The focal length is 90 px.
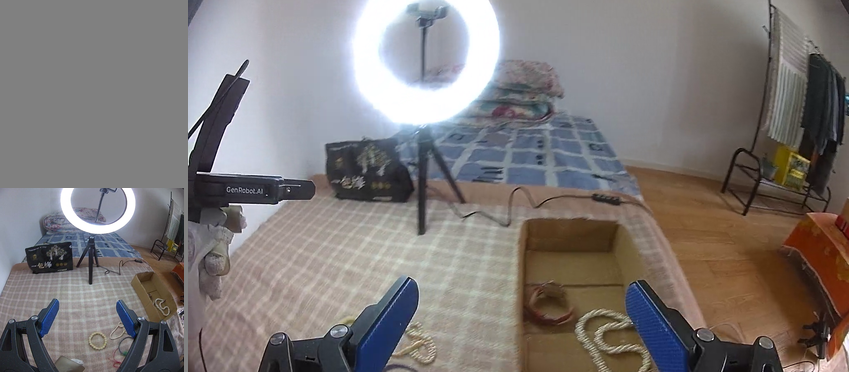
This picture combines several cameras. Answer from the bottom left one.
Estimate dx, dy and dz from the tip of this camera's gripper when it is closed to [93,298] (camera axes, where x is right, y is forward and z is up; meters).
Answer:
(0.013, 0.210, -0.042)

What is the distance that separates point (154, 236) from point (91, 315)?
91.98 inches

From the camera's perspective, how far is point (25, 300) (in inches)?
11.15

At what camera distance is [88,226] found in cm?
26.3

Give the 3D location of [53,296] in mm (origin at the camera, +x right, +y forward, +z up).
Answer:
(-153, 325, -66)

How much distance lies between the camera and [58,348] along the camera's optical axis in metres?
0.194

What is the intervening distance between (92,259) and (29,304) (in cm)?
32.5

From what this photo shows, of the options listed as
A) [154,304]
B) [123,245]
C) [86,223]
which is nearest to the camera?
[86,223]

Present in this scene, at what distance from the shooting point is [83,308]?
0.307 m

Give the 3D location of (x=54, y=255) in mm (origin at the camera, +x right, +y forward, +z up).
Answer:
(-174, 368, 115)

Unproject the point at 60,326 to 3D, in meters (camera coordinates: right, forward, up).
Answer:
(-0.103, 0.247, -0.156)

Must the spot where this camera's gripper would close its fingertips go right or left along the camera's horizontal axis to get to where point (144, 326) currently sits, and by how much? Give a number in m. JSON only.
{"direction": "right", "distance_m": 0.057}

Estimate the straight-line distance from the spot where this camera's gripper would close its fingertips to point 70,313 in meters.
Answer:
0.190

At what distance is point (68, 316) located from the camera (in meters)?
0.279

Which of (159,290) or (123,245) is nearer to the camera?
(159,290)

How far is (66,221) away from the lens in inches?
31.62

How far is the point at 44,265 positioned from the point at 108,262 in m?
0.366

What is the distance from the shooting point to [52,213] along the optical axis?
0.686 m

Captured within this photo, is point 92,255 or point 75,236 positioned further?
point 75,236

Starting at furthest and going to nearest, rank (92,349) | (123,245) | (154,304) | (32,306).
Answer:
(123,245)
(154,304)
(32,306)
(92,349)

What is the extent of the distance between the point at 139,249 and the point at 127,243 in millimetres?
999

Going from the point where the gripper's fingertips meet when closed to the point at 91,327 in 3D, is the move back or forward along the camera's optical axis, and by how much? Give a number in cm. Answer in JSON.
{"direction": "forward", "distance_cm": 12.9}

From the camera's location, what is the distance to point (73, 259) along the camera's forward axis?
507 millimetres

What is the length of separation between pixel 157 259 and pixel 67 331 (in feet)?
6.631

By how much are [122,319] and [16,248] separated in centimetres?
69.2

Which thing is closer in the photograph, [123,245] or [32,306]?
[32,306]

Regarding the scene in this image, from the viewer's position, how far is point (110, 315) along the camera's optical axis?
298 mm
